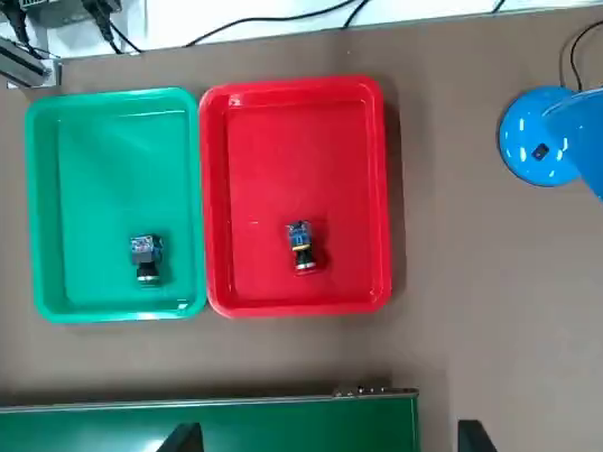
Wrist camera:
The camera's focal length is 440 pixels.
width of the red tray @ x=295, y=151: 26 centimetres
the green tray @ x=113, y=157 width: 26 centimetres
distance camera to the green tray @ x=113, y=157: 65 centimetres
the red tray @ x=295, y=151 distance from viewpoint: 64 centimetres
